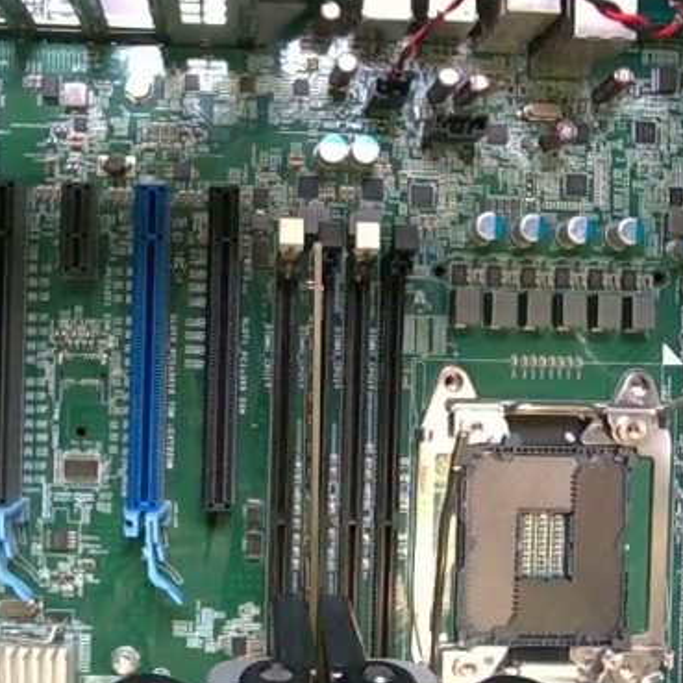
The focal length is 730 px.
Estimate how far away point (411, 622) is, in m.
0.214
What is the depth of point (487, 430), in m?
0.213
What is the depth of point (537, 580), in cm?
21.5
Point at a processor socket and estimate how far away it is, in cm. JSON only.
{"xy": [537, 539], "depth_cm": 21.6}
